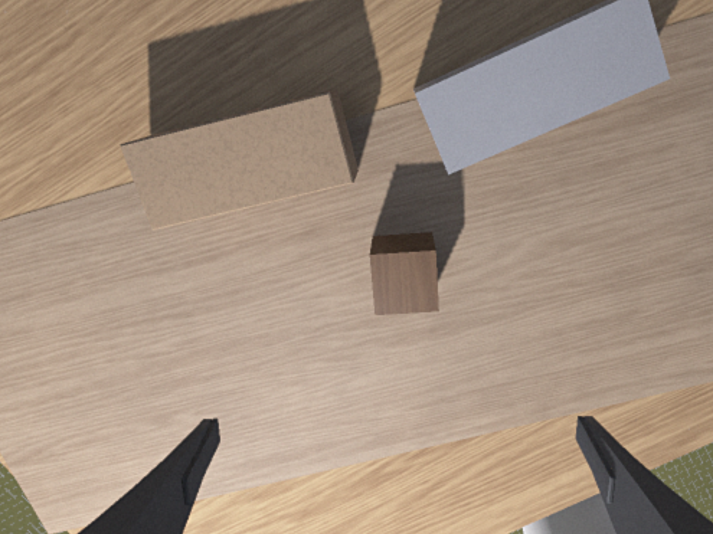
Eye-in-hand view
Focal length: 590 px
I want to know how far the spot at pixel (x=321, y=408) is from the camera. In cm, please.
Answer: It's roughly 37.1 cm from the lens.
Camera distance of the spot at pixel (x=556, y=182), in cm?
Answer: Approximately 31.3 cm.
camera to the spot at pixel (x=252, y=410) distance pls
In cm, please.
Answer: 37.5 cm.
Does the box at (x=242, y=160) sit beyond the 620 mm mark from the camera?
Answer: nope
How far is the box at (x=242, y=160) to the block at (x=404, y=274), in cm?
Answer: Close to 9.7 cm.
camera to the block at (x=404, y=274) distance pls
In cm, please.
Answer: The depth is 30.1 cm.
